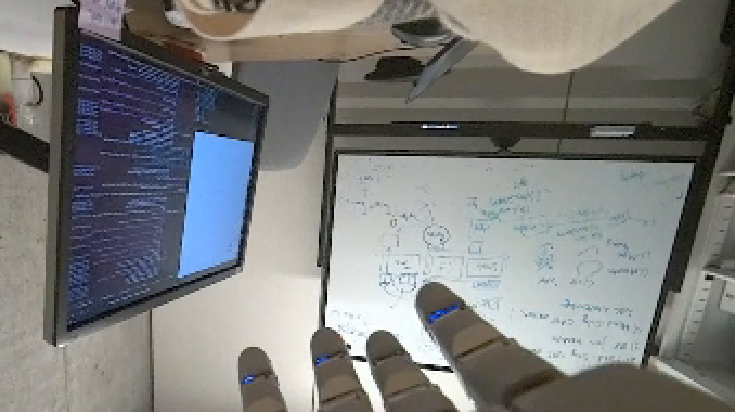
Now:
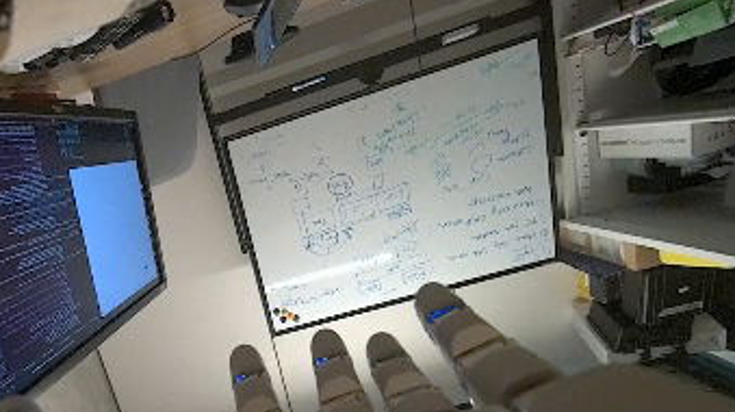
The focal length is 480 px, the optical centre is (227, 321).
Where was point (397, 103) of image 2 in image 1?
[522, 176]
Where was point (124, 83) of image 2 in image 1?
[264, 66]
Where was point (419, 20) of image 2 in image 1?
[573, 102]
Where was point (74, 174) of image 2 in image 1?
[198, 137]
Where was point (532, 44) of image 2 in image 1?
[687, 167]
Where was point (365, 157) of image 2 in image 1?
[470, 218]
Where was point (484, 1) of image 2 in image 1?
[650, 105]
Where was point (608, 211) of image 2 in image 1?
[707, 366]
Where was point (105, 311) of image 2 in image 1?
[182, 273]
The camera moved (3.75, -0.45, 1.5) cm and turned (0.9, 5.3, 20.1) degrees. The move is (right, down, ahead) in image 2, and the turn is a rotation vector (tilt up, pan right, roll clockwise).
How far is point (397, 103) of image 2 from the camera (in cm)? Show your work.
In image 1: (522, 176)
Lens distortion: small, but non-square pixels can throw off triangulation
Depth ~ 178.5 cm
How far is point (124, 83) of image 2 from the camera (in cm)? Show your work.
In image 1: (264, 66)
Lens distortion: small, but non-square pixels can throw off triangulation
Depth ~ 145.0 cm
